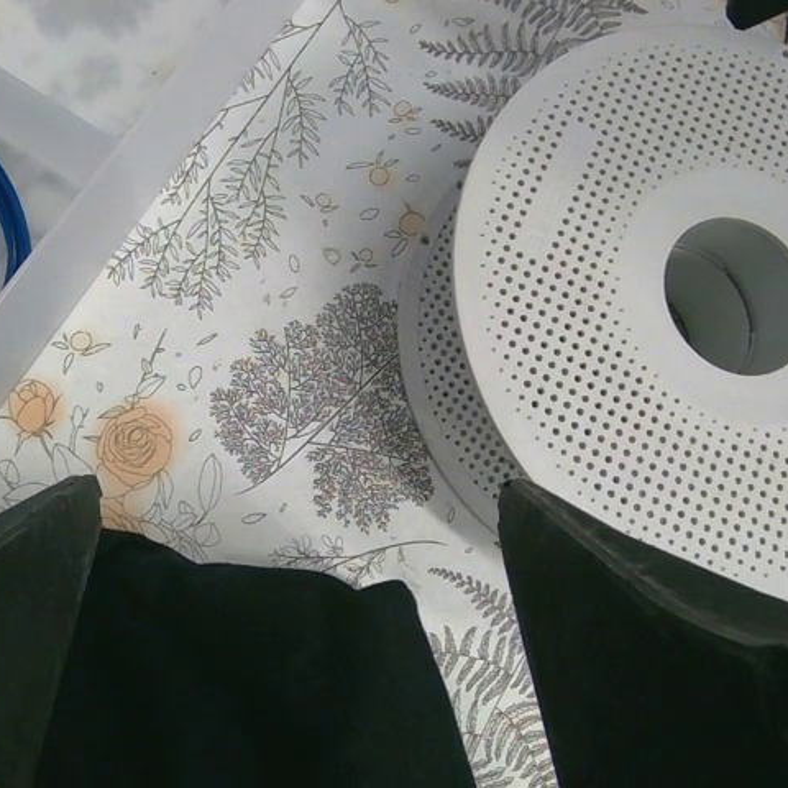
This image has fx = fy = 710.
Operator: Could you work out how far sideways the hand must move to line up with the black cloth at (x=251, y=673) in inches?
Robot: For the black cloth at (x=251, y=673): 0.6 inches to the left.
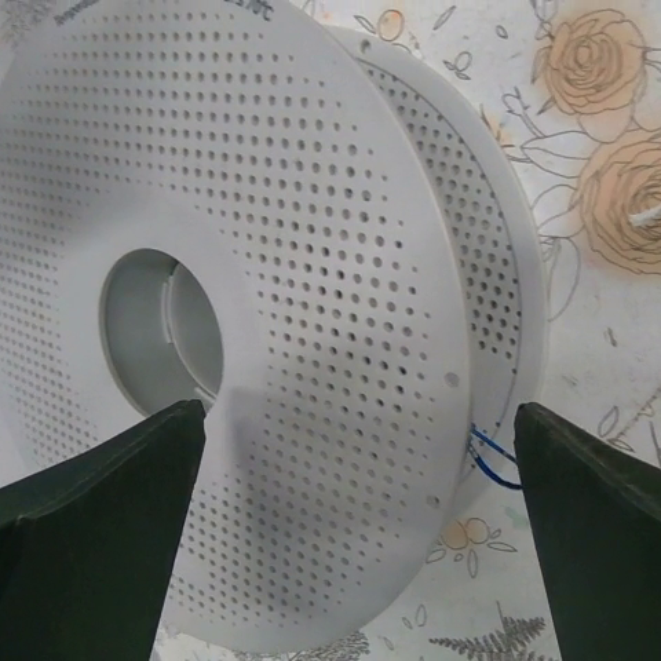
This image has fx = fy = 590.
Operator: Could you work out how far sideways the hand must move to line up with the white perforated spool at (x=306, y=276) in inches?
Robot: For the white perforated spool at (x=306, y=276): 0.5 inches to the left.
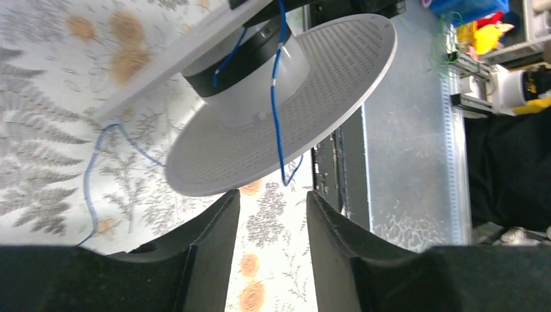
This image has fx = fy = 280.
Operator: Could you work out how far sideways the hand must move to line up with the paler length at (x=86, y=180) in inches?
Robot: For the paler length at (x=86, y=180): 6.7 inches to the left.
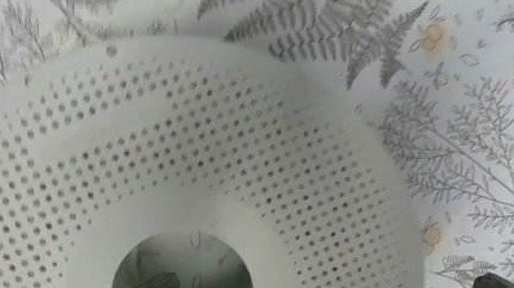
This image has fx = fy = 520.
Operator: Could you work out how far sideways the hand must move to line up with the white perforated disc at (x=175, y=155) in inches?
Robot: For the white perforated disc at (x=175, y=155): 2.2 inches to the left.
